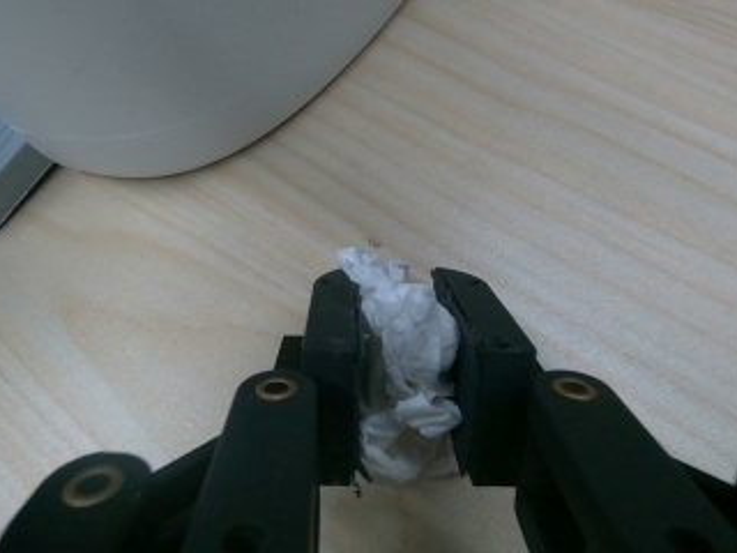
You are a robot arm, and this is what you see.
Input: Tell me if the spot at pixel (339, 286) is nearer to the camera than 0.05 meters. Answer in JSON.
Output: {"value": false}
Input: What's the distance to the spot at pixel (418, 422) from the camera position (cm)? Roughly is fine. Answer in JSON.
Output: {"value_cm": 8}
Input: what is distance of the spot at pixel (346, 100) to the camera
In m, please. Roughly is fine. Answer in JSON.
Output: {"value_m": 0.14}
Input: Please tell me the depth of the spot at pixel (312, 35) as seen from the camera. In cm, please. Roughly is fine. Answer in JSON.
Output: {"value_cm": 12}
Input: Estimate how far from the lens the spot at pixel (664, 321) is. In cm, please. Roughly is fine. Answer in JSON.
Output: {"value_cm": 12}
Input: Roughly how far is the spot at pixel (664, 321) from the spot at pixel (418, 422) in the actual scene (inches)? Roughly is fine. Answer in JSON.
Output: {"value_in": 3}
